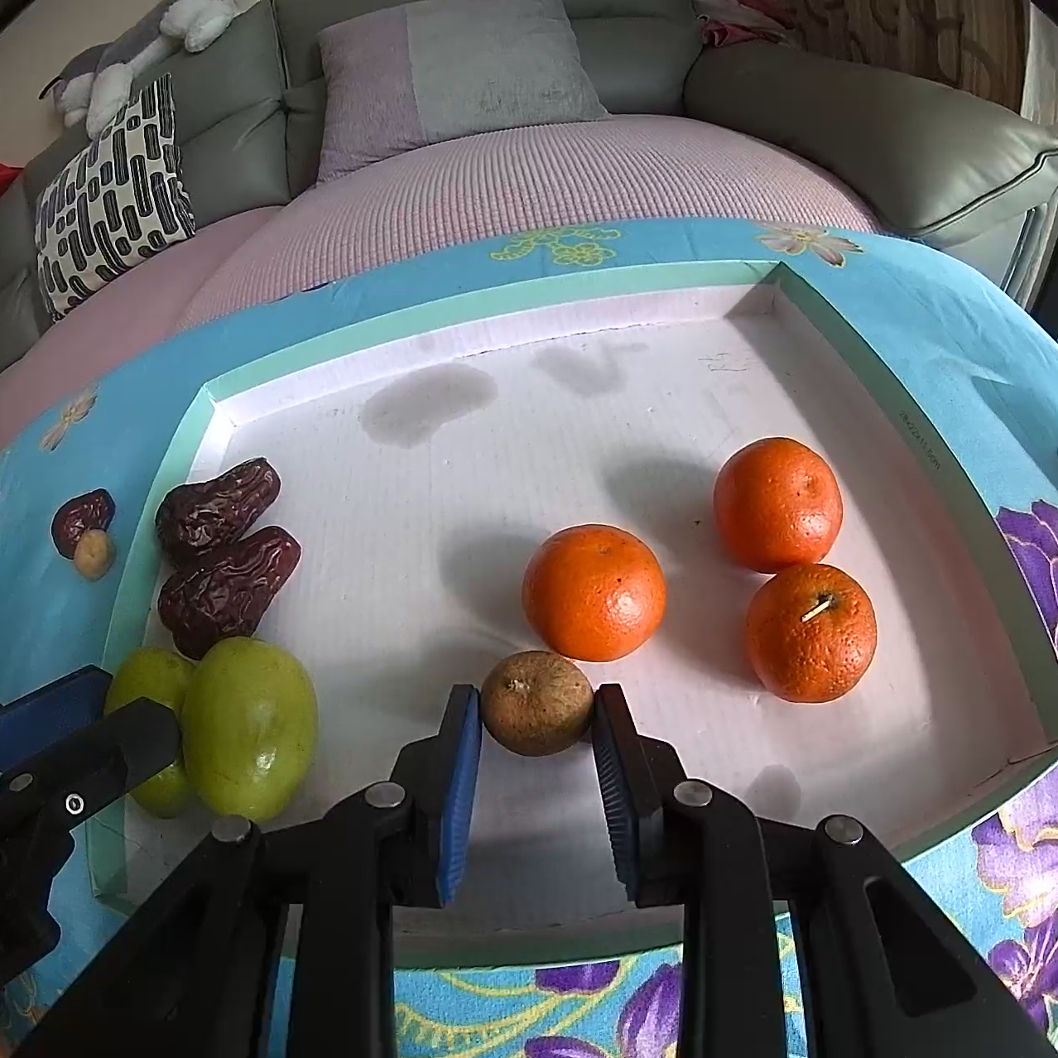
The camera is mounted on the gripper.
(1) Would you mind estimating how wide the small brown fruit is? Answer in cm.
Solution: 2.5
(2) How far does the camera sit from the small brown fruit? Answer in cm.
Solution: 10.8
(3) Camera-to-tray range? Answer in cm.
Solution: 19.2
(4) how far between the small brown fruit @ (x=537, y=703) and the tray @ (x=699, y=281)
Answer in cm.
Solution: 19.4
